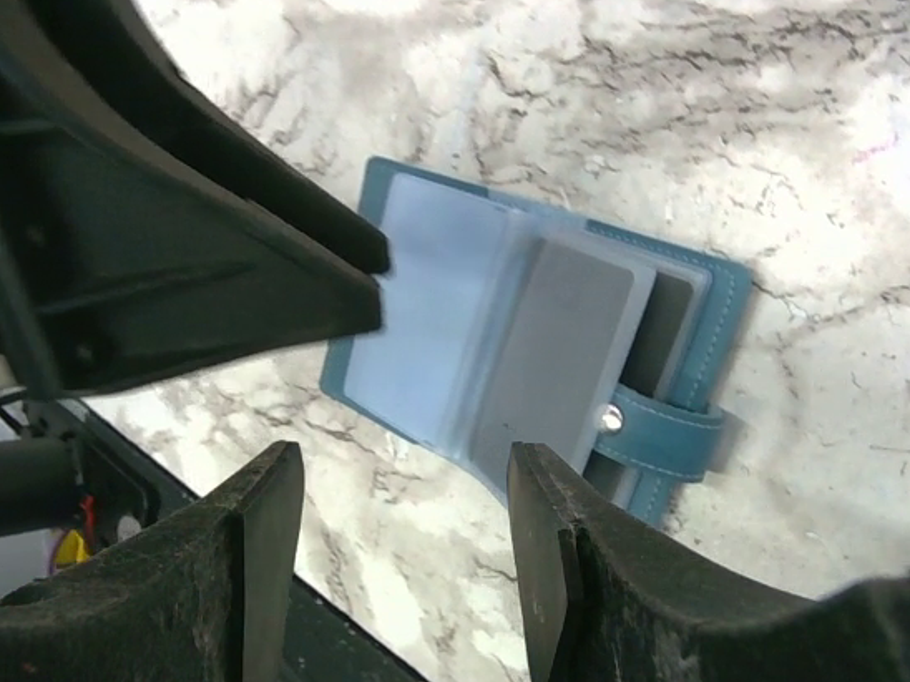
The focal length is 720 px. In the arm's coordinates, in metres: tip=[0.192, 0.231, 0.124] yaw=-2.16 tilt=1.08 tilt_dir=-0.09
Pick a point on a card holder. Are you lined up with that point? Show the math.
Card holder: at (555, 339)
Where the gripper would land if it went straight down: (596, 432)
Gap right in the image ≈ -0.021 m
Gap up in the image ≈ 0.028 m
Image right, in the arm's axes = (cos(yaw), sin(yaw)) = (cos(-2.16), sin(-2.16)) = (-0.556, -0.831)
Image up, in the arm's axes = (-sin(yaw), cos(yaw)) = (0.831, -0.556)
Move = gap right × image right + gap up × image up = -0.021 × (-0.556, -0.831) + 0.028 × (0.831, -0.556) = (0.035, 0.002) m
New position = tip + move = (0.192, 0.231) + (0.035, 0.002) = (0.227, 0.233) m
Length of the move = √(0.035² + 0.002²) = 0.035 m
Lined up (within 0.02 m)? 0.035 ≥ 0.02, so no
